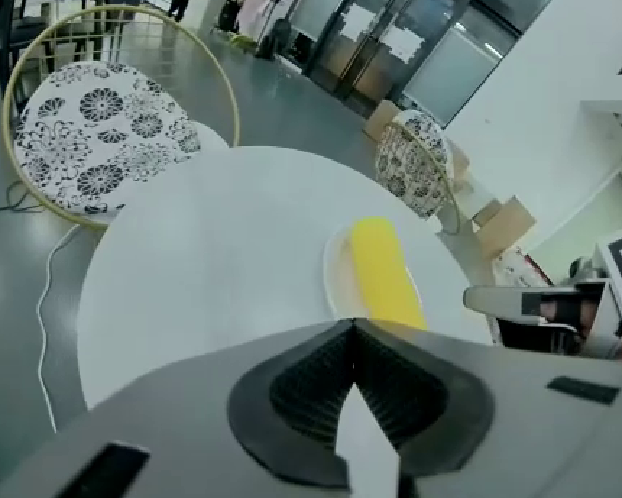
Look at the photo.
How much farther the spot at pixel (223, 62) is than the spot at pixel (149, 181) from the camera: 2.05m.
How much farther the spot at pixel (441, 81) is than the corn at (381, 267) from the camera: 1.99m.
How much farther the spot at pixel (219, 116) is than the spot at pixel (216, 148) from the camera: 1.20m.
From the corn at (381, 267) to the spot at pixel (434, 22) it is 3.90m.
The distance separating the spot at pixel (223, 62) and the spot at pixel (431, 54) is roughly 2.96m.
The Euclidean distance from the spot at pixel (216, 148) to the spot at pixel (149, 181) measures 0.38m.
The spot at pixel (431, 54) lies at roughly 2.06m from the camera.
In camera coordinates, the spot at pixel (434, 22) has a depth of 1.77m.
